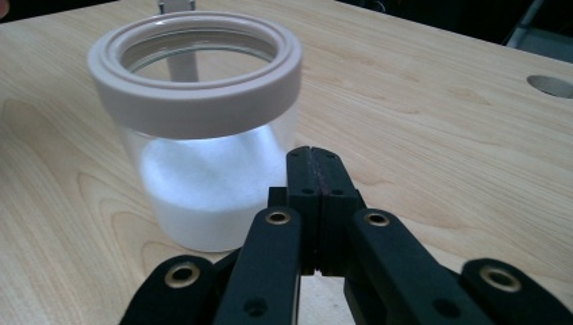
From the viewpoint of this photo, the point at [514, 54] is 36 centimeters away.
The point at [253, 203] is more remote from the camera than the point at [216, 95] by 5 centimeters.
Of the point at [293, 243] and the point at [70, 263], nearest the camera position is the point at [293, 243].
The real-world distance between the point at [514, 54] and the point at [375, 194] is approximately 32 centimeters.
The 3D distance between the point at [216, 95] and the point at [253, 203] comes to 6 centimeters.
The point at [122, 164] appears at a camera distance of 19 centimeters.
